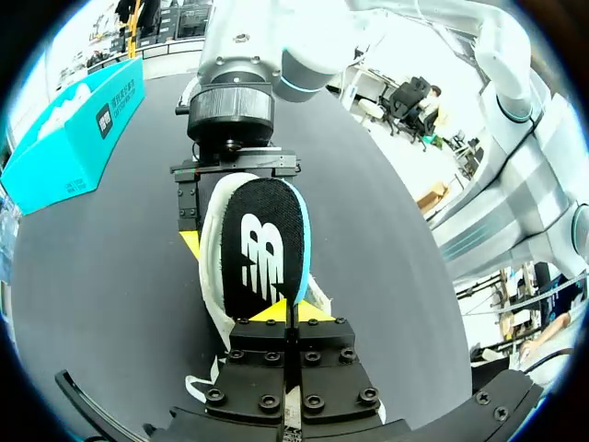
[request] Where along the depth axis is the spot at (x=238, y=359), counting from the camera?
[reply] approx. 64 millimeters
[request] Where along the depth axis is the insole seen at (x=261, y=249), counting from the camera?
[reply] approx. 117 millimeters
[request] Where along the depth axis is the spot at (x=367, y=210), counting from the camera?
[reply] approx. 335 millimeters
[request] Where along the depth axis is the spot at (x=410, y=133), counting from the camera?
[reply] approx. 3044 millimeters
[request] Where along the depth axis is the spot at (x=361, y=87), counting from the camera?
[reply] approx. 2692 millimeters
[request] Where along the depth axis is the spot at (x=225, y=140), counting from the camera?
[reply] approx. 132 millimeters
